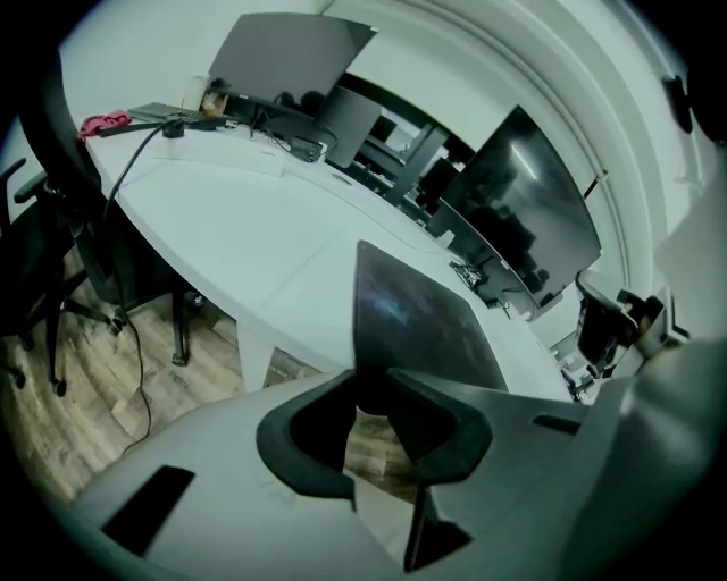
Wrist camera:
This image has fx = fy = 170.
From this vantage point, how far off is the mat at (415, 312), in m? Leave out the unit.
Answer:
0.184
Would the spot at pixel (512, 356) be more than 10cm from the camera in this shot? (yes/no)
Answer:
Yes.
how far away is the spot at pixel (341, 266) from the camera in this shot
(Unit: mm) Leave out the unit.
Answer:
173
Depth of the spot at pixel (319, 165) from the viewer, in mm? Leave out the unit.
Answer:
449
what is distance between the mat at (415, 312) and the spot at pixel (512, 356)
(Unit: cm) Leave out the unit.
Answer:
31.9
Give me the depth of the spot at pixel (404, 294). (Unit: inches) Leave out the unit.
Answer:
7.8
